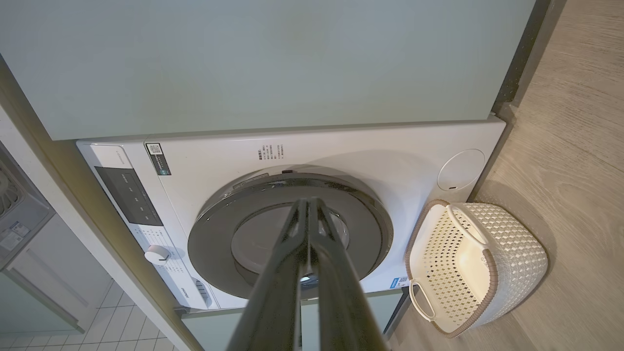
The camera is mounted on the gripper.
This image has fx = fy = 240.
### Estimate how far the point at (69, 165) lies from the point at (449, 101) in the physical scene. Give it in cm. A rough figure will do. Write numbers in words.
Seventy-two centimetres.

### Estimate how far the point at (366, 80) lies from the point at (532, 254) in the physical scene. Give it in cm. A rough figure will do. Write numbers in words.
Forty-three centimetres.

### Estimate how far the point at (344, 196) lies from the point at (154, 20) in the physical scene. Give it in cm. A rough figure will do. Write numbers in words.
Forty centimetres.

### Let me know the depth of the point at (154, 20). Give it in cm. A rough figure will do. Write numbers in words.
Thirty centimetres.

